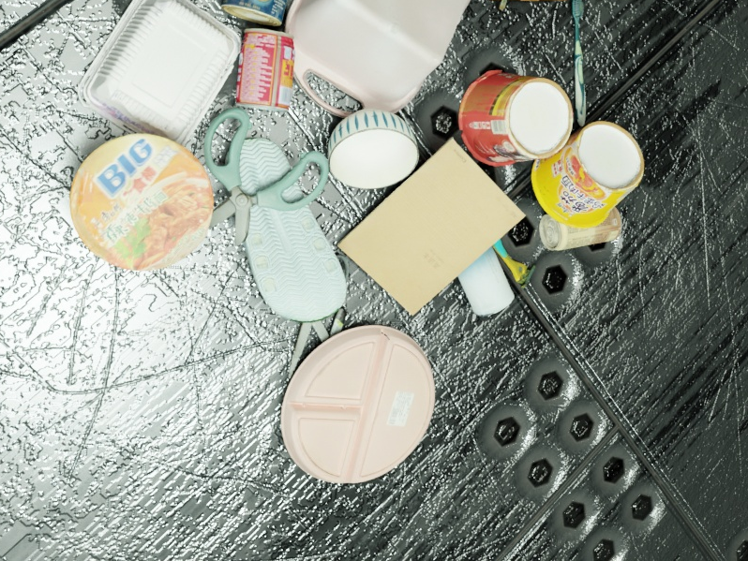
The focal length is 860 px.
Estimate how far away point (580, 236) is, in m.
1.26
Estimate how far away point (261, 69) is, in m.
1.02
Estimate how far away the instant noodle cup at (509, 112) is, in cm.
119.6
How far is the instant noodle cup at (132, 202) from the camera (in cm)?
98.1
